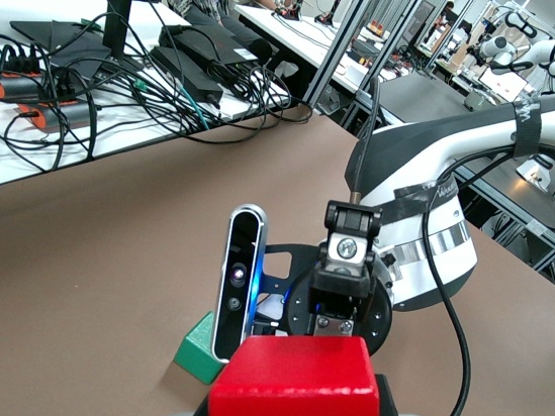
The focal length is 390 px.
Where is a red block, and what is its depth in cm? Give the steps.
Position in the image: (295, 399)
Edge pixels: (209, 410), (378, 410)
Apparent size = 378 - 209 = 169 px
Real size ≈ 4.9 cm
Depth = focal length × real size / apparent size = 390 × 4.9 / 169 = 11.3 cm
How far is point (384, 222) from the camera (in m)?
0.38
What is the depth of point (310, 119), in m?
1.27
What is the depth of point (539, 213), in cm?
198.6
